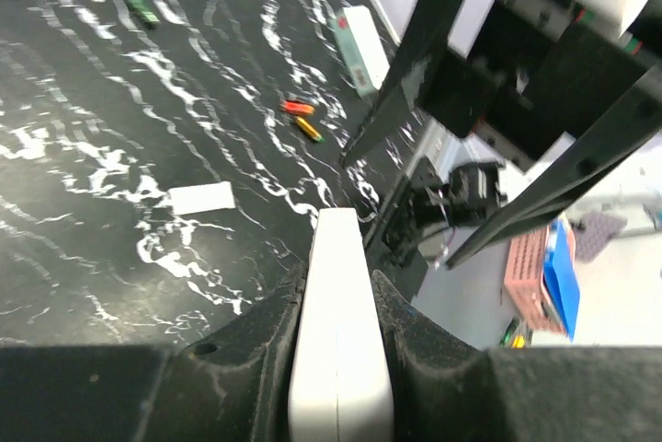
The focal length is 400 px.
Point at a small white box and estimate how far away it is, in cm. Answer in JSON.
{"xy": [359, 41], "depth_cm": 54.3}
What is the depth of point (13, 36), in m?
0.28
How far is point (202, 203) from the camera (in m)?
0.37
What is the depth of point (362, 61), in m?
0.55
